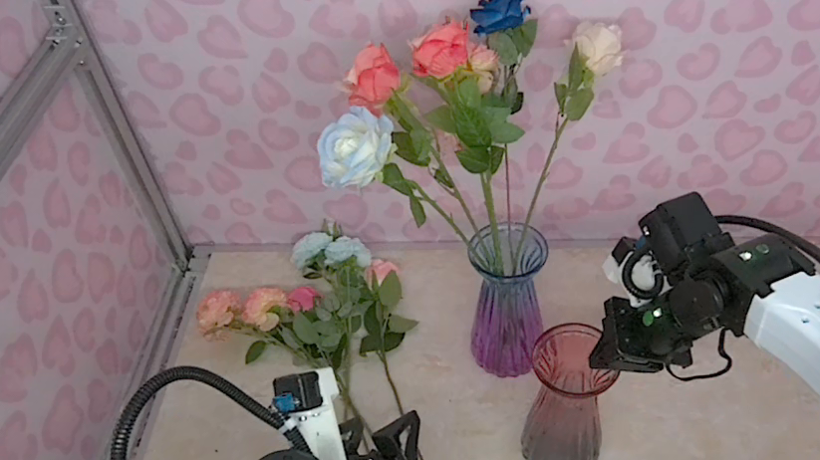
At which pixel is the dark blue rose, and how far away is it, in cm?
(504, 17), 87.0 cm
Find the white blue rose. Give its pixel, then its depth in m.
(353, 148), 0.704 m
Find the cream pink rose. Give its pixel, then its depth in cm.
(597, 47), 86.8 cm
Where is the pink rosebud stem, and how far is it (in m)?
(386, 330), 1.106 m
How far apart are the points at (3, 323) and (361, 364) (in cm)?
44.1
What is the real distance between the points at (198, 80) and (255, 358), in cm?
39.9
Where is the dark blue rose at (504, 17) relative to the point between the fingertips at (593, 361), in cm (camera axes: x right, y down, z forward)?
-10.1, -40.1, 1.9
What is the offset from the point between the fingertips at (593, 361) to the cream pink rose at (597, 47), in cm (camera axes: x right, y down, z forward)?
0.7, -36.5, 1.7
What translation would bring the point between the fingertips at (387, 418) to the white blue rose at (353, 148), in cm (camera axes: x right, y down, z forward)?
-2.6, -26.1, -3.9
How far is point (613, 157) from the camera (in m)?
1.14
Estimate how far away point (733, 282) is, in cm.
61.2
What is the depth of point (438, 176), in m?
0.85
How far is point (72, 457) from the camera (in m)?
0.99
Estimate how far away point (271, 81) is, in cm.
104.0
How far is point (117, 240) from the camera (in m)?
1.10
